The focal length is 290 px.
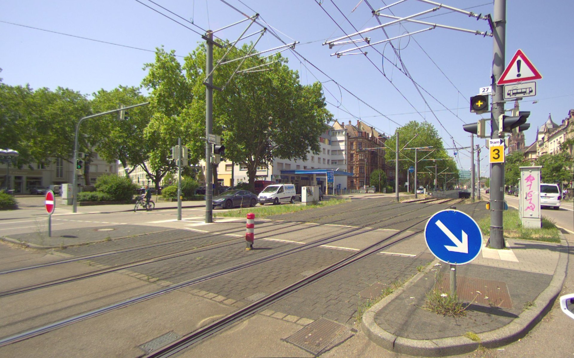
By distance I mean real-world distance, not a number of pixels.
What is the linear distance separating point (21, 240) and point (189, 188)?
24309mm

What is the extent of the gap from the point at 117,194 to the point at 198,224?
59.4ft

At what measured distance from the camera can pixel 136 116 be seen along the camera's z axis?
48.1m

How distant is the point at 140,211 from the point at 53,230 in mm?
7824

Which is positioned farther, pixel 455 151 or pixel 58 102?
pixel 58 102

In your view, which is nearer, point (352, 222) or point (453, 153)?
point (352, 222)

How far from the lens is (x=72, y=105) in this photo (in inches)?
1794

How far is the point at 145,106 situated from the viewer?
49.7 metres

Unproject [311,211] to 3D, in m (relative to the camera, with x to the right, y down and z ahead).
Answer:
(1.19, 1.54, 15.42)

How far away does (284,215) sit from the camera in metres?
13.6

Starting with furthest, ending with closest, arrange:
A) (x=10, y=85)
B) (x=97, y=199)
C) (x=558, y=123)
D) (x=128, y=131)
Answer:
(x=558, y=123) → (x=128, y=131) → (x=10, y=85) → (x=97, y=199)

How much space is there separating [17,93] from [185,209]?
42.9 metres

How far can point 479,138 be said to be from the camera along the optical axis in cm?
737

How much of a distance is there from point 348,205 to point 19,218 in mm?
17351

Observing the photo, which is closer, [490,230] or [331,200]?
[490,230]

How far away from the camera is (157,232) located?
28.6 feet

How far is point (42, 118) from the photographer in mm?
42840

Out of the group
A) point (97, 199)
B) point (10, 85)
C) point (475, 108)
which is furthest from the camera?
point (10, 85)

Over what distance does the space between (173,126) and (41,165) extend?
157 ft

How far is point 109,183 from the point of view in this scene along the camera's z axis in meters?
24.1

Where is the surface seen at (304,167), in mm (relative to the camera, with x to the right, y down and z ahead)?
(3210, -2858, 61962)

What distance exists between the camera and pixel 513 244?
711cm

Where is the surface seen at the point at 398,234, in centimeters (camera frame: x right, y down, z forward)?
(326, 155, 882)
